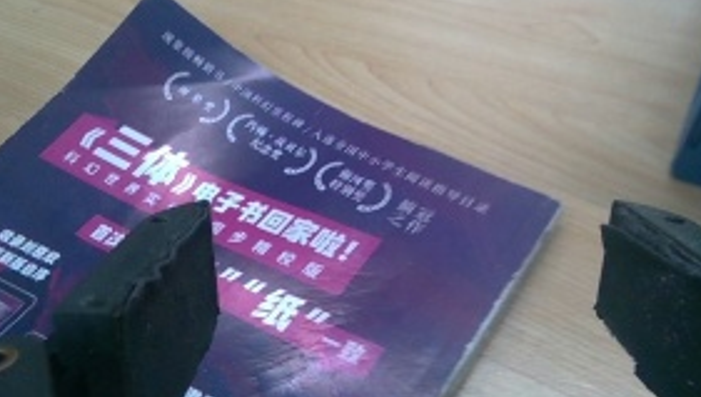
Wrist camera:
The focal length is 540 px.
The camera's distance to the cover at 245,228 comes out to 18 cm.
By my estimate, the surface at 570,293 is 16 cm from the camera.
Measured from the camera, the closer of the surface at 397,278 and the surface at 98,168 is the surface at 397,278.
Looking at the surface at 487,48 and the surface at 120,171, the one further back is the surface at 487,48.
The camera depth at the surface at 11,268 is 18 cm.
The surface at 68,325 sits 6 cm from the camera.
